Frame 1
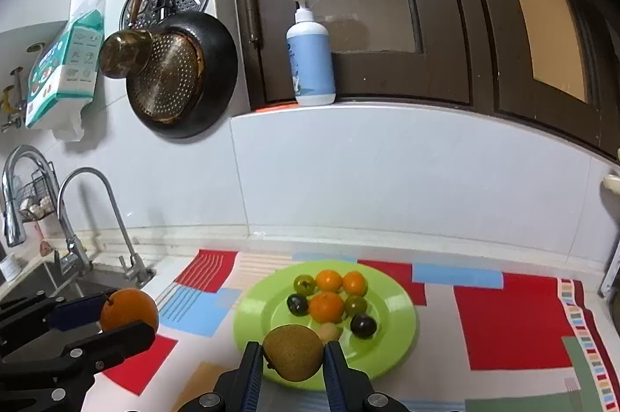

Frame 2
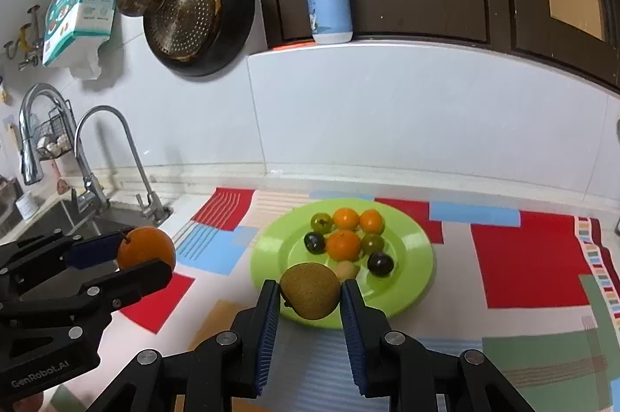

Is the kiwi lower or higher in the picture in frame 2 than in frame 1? higher
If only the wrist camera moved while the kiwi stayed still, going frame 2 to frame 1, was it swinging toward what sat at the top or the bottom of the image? the top
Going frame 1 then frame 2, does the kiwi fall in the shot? no
